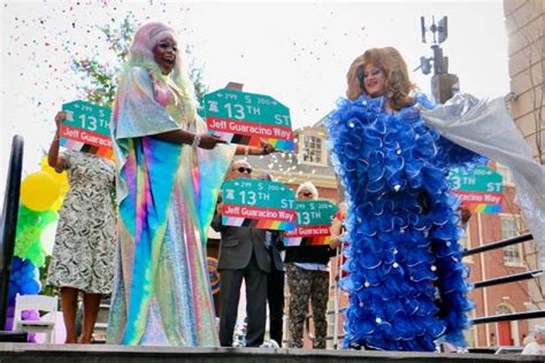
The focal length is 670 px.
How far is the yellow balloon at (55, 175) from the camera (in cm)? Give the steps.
Edge pixels: (41, 158), (68, 189)
Actual size ≈ 38.3 cm
Apparent size = √((68 - 41)² + (189 - 158)²) = 41 px
Distance = focal length × actual size / apparent size = 670 × 38.3 / 41 = 625.9 cm
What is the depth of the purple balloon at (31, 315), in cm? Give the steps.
Edge pixels: (21, 315), (39, 315)
Actual size ≈ 14.6 cm
Apparent size = 39 - 21 = 18 px
Distance = focal length × actual size / apparent size = 670 × 14.6 / 18 = 543.4 cm
